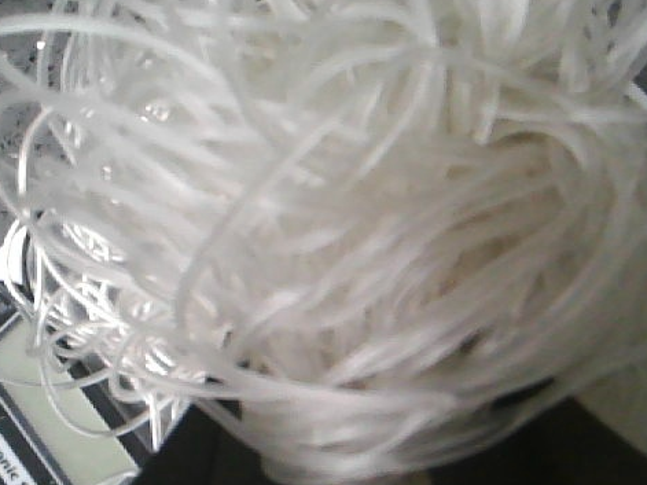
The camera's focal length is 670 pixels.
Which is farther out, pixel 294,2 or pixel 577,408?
pixel 294,2

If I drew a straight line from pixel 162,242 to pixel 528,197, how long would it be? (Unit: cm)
5.6

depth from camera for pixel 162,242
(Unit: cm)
10.5

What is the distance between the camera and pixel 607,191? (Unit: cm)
10.1

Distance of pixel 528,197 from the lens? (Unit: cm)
9.9

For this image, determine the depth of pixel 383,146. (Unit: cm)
9.5

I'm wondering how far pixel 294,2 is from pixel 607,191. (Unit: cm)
6.0

